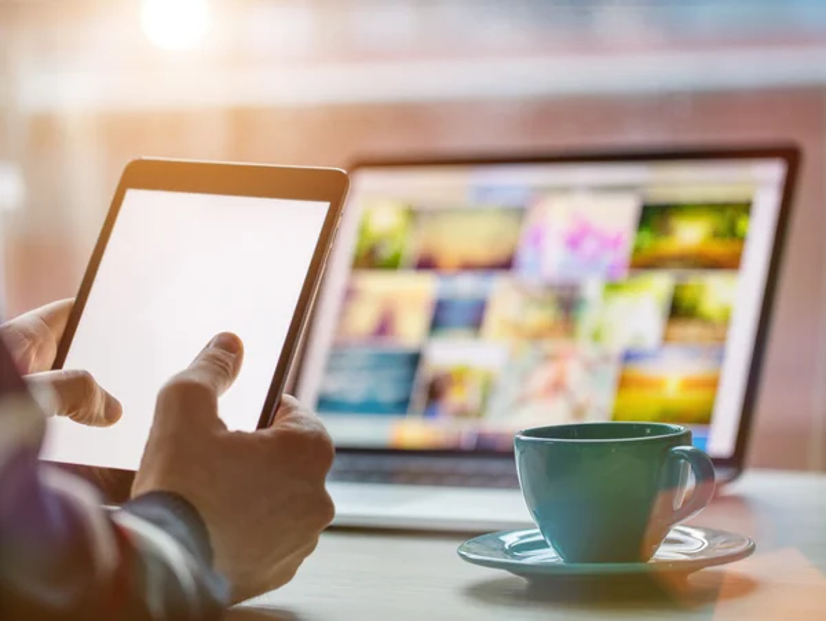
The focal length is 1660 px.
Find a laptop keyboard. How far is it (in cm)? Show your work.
Pixel: (426, 471)
Opposite edges: (333, 468), (515, 474)
Apparent size = √((515 − 333)² + (474 − 468)²) = 182 px
True size ≈ 12.4 cm
Depth = focal length × true size ÷ apparent size = 1660 × 12.4 ÷ 182 = 113.1 cm
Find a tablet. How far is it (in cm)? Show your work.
Pixel: (194, 292)
Opposite edges: (54, 460), (299, 168)
Apparent size = √((299 − 54)² + (460 − 168)²) = 381 px
True size ≈ 20.7 cm
Depth = focal length × true size ÷ apparent size = 1660 × 20.7 ÷ 381 = 90.2 cm
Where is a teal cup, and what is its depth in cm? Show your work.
Pixel: (610, 486)
Opposite edges: (522, 489), (713, 485)
Apparent size = √((713 − 522)² + (489 − 485)²) = 191 px
True size ≈ 9.3 cm
Depth = focal length × true size ÷ apparent size = 1660 × 9.3 ÷ 191 = 80.8 cm
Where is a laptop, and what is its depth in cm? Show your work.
Pixel: (536, 316)
Opposite edges: (304, 402), (788, 216)
Apparent size = √((788 − 304)² + (402 − 216)²) = 519 px
True size ≈ 36.1 cm
Depth = focal length × true size ÷ apparent size = 1660 × 36.1 ÷ 519 = 115.5 cm
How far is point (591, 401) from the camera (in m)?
1.123
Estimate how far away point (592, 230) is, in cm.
117.5
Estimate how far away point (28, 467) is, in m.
0.651
